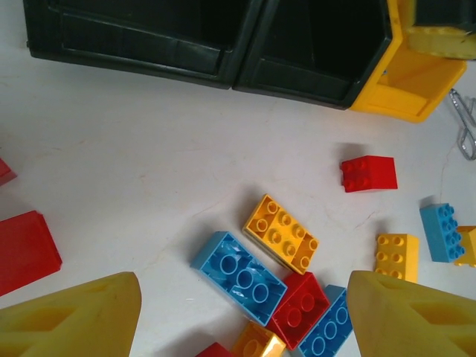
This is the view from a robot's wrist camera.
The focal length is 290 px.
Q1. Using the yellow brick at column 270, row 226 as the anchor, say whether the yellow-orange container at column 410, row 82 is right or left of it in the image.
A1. right

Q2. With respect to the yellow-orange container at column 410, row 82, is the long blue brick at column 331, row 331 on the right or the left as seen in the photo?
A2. left

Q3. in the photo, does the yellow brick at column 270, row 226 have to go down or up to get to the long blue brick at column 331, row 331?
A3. down

